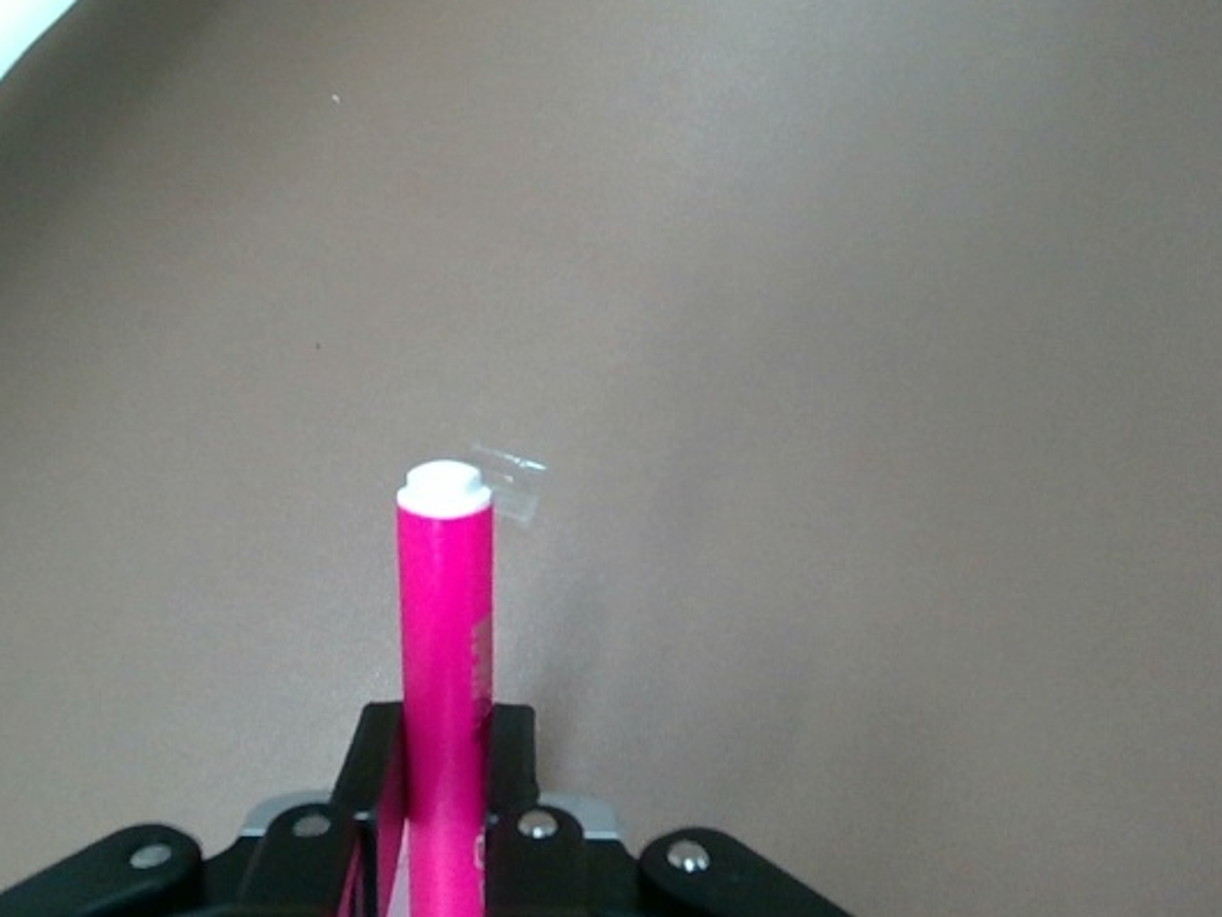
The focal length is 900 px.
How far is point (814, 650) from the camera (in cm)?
28.4
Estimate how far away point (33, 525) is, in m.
0.304
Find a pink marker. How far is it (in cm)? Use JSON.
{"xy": [444, 516], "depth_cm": 13.4}
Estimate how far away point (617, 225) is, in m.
0.356
